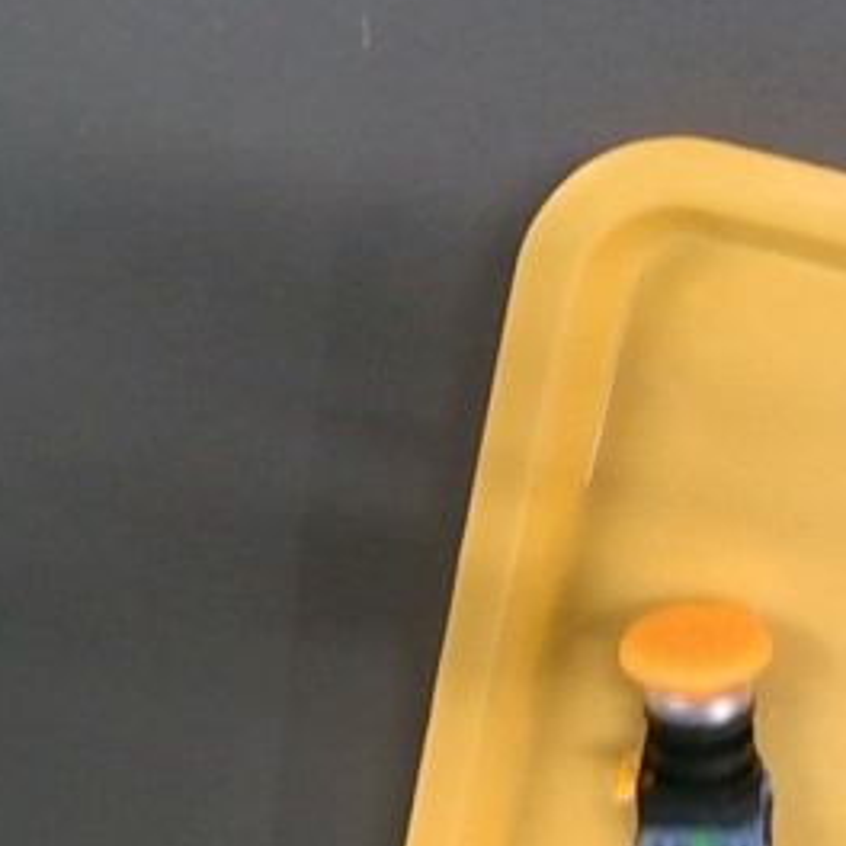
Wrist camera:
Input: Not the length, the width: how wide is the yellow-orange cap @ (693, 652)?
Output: 3.8 centimeters.
